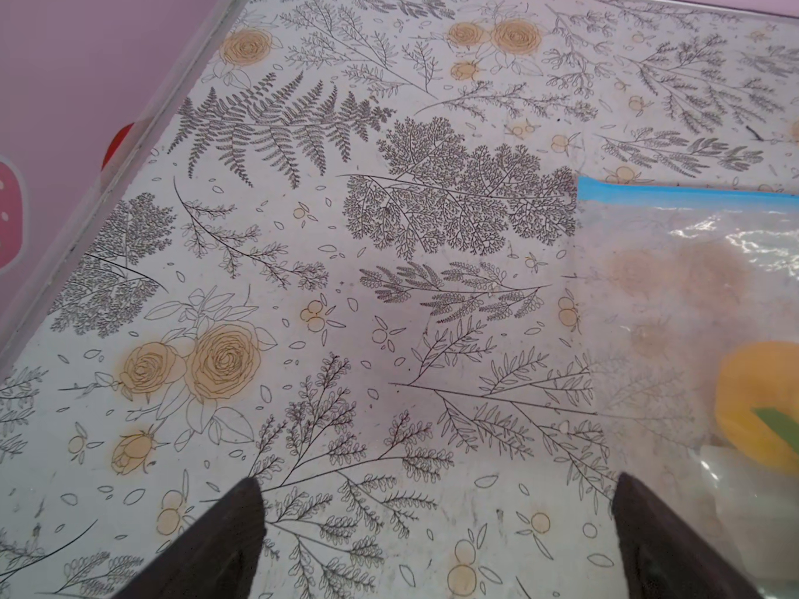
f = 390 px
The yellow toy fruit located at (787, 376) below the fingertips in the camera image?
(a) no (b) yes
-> (a) no
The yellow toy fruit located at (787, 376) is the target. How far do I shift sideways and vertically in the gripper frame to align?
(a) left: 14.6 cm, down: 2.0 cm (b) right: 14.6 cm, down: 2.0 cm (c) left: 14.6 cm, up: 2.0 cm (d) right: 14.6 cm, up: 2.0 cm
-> (b) right: 14.6 cm, down: 2.0 cm
